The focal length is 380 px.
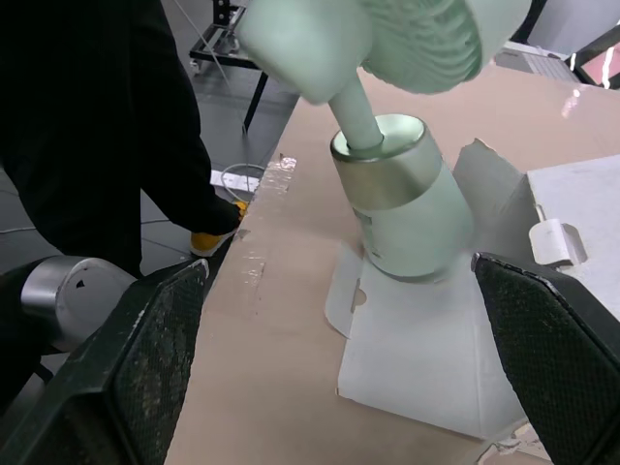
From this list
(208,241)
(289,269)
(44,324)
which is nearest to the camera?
(289,269)

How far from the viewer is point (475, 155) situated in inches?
11.05

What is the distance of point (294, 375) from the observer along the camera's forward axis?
0.710 ft

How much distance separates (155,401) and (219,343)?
163 mm

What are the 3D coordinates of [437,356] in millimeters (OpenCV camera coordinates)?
(78, 76, 235)

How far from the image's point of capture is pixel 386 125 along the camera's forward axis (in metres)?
0.23

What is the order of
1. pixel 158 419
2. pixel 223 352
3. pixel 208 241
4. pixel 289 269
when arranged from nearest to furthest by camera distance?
pixel 158 419, pixel 223 352, pixel 289 269, pixel 208 241

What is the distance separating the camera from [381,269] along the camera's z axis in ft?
0.91

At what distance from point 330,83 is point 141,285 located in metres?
0.12

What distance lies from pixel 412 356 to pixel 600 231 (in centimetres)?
12.3

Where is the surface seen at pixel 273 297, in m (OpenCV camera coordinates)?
(-0.026, 0.042, 0.251)

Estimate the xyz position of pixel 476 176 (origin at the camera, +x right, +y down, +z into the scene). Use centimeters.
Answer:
(12.4, -4.4, 28.4)

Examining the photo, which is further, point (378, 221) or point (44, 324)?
point (44, 324)

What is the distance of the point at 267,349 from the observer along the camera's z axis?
226mm

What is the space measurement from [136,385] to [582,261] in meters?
0.20

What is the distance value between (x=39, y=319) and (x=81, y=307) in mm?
34

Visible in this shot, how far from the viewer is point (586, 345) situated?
0.201 ft

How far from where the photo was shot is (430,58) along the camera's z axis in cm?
15.7

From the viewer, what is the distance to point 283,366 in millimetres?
220

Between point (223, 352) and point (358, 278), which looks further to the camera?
point (358, 278)

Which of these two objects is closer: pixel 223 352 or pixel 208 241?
pixel 223 352

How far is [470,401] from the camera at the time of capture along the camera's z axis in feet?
0.71

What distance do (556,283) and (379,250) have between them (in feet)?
0.62
